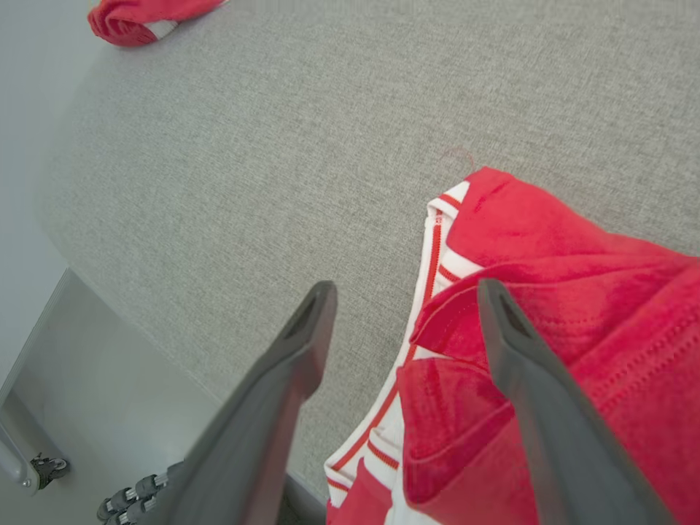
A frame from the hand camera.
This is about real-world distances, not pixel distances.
Q: How far apart, point to point, are point <111, 409> and point <548, 300>? Reply in plain English.
A: Best guess: 802 mm.
Q: At what distance from the camera does point <494, 437> appear? Reply in plain English.
A: 112 mm.
Q: Please tell me whether point <425, 469> or point <111, 409> is farther from the camera. Reply in plain English.
A: Point <111, 409> is the farther one.
Q: How far is point <494, 437> away from point <424, 154>? Reply in plain English.
A: ~132 mm
Q: Report the depth value at point <424, 154>. Reply in plain English.
A: Point <424, 154> sits about 181 mm away.
Q: Of point <248, 151> and point <548, 300>, which one is farther from the camera? Reply in plain English.
A: I think point <248, 151>.
